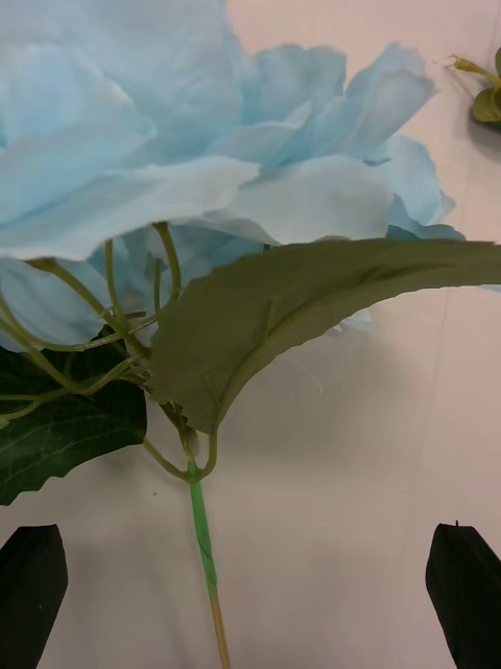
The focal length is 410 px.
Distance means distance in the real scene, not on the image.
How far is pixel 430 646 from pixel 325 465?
0.317ft

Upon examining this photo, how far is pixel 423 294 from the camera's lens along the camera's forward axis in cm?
18.6

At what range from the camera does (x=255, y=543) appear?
0.500 ft

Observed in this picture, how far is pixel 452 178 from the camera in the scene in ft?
0.645

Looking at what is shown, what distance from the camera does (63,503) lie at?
132 millimetres

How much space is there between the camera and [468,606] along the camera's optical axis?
84mm

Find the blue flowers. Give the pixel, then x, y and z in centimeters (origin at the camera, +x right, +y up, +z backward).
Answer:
(210, 177), at (-0.5, 2.0, -5.2)

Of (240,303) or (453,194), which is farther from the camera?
(453,194)

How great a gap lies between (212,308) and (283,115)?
0.109 feet

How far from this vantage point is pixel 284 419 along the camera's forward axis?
0.524 ft

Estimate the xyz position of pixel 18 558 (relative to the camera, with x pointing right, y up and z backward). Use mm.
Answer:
(-48, -46, -84)

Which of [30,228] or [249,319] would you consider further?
[249,319]

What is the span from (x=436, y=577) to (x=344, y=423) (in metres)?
0.076

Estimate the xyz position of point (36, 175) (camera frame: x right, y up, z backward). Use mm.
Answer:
(-25, 19, -48)

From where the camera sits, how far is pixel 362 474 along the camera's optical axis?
0.557 ft

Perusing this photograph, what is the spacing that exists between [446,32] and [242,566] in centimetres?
26.1

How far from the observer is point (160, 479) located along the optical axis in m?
0.142

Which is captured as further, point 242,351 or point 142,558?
point 142,558
